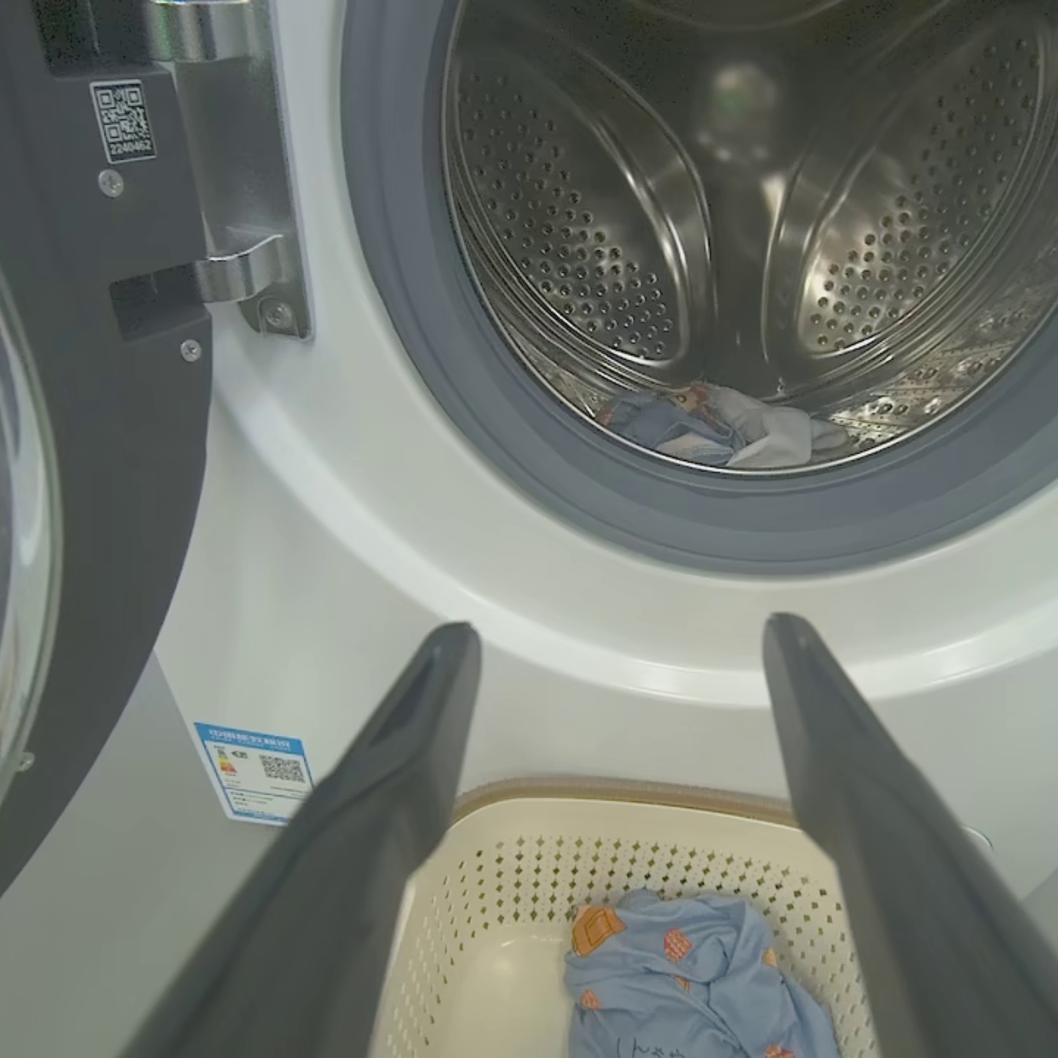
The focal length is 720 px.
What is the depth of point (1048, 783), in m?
0.416
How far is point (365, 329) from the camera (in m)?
0.286
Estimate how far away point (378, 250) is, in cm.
26.7
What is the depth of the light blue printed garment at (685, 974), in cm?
43.1
